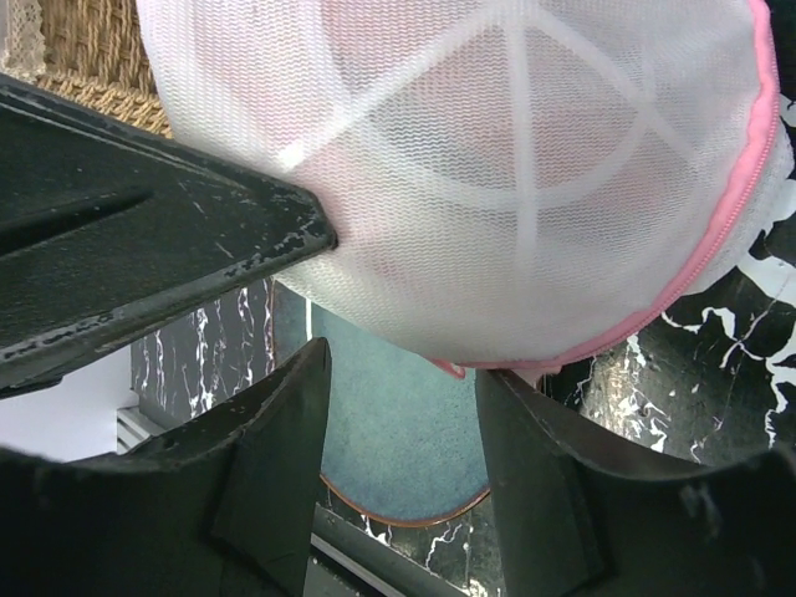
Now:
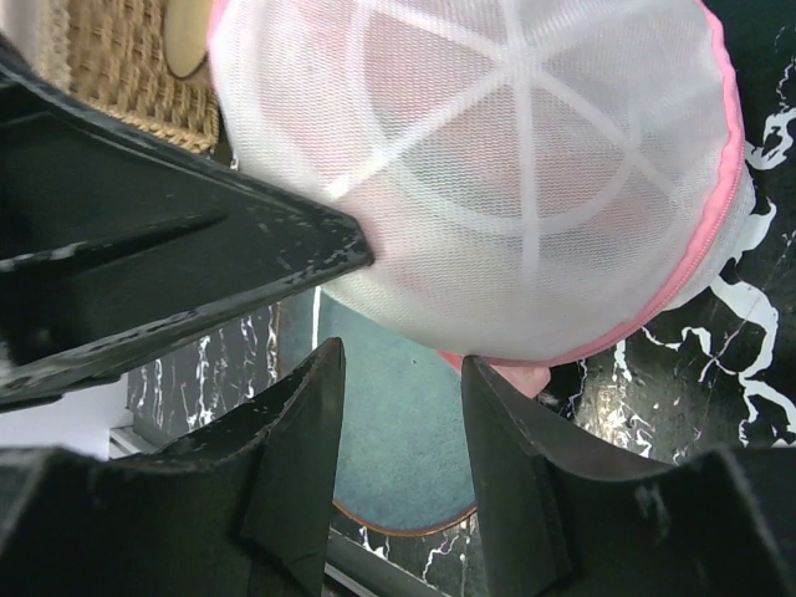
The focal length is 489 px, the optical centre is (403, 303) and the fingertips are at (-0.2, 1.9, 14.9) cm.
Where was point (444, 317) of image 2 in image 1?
[425, 310]
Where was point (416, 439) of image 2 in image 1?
[416, 425]
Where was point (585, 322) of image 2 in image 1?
[593, 312]
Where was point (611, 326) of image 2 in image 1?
[624, 316]
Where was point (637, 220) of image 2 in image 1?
[652, 191]
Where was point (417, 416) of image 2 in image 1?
[417, 401]
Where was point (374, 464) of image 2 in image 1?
[374, 451]
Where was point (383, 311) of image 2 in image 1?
[352, 304]
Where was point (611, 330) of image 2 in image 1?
[624, 320]
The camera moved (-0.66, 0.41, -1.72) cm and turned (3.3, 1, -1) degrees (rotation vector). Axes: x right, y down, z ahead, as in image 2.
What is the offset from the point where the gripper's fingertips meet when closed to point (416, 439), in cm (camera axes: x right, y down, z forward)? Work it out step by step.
Same point in image 1: (416, 425)
Lens distortion: small
Corrected for the turn = (416, 425) rotated by (-3.3, -1, 1) degrees = (405, 455)
Disparity in y = 455 - 439 = 16 px
Pixels from centre = 455 - 303 = 152 px
Depth = (focal length * move down - pixels from centre * move ahead) / disparity = (489 * 0.41 - 152 * (-1.72)) / 16 = (200.49 - (-261.44)) / 16 = 461.93 / 16 = 28.9 cm
Right of the camera = (x - centre x) * depth / focal length = (416 - 403) * 28.9 / 489 = 0.8 cm
Down from the camera = (y - centre y) * depth / focal length = (439 - 303) * 28.9 / 489 = 8.0 cm
From the fingertips = (right, down, depth) - fingertips = (0.8, 8.0, 28.9) - (-0.2, 1.9, 14.9) = (1.0, 6.1, 14.0) cm
Would the fingertips close on that exact spot? no
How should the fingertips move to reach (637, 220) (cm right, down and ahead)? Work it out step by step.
Same point in image 1: (652, 191)
Lens distortion: small
Corrected for the turn = (652, 191) rotated by (-3.3, -1, 1) degrees = (640, 225)
Disparity in y = 225 - 220 = 5 px, too small to triangulate
Depth by eye: about 13.5 cm
Right of the camera = (x - centre x) * depth / focal length = (637 - 403) * 13.5 / 489 = 6.5 cm
Down from the camera = (y - centre y) * depth / focal length = (220 - 303) * 13.5 / 489 = -2.3 cm
From the fingertips = (right, down, depth) - fingertips = (6.5, -2.3, 13.5) - (-0.2, 1.9, 14.9) = (6.7, -4.2, -1.4) cm
Would the fingertips close on that exact spot? no
